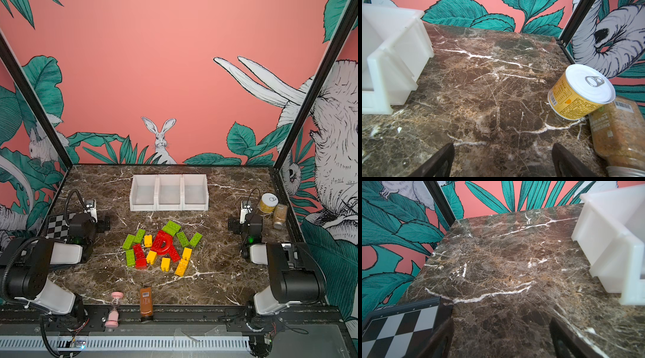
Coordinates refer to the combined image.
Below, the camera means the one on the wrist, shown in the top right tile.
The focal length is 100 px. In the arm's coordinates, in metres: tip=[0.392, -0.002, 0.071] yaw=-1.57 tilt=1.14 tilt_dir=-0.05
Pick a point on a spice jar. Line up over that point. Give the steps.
Spice jar: at (619, 134)
Going straight down, the gripper lands at: (496, 157)
Offset right in the image ≈ 0.158 m
Offset up in the image ≈ 0.019 m
Image right, in the arm's axes = (cos(yaw), sin(yaw)) = (cos(-1.57), sin(-1.57)) = (0.001, -1.000)
Image up, in the arm's axes = (-sin(yaw), cos(yaw)) = (1.000, 0.001)
Move = offset right × image right + offset up × image up = 0.158 × (0.001, -1.000) + 0.019 × (1.000, 0.001) = (0.019, -0.158) m
New position = tip + move = (0.392, -0.002) + (0.019, -0.158) = (0.411, -0.160) m
Length of the move = √(0.019² + (-0.158)²) = 0.159 m
Lined up before moving (within 0.02 m)? 0.159 ≥ 0.02, so no
